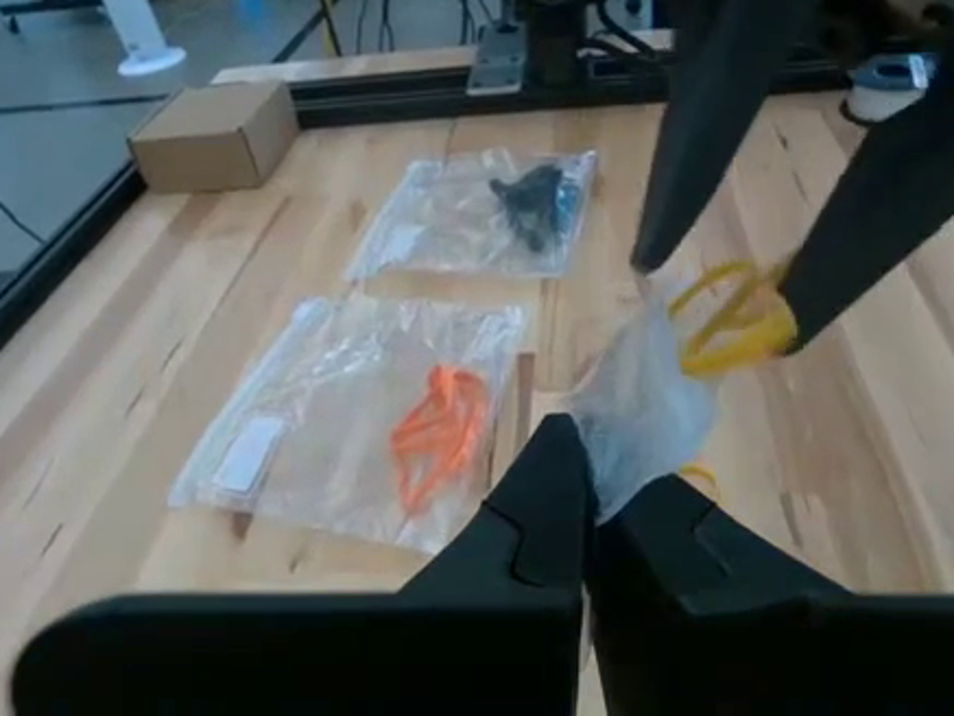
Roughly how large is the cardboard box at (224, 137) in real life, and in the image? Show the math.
Actual span: about 13.8 cm
Edges: (132, 148), (297, 129)
Apparent span = sqrt((297 - 132)^2 + (148 - 129)^2) = 166 px
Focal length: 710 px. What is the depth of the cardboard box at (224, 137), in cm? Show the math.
Depth = focal length * actual span / apparent span = 710 * 13.8 / 166 = 59.0 cm
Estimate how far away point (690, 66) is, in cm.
13.5
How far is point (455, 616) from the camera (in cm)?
3.5
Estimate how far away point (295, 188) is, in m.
0.588
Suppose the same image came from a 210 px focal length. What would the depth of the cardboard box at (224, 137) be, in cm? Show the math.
Depth = focal length * actual span / apparent span = 210 * 13.8 / 166 = 17.5 cm
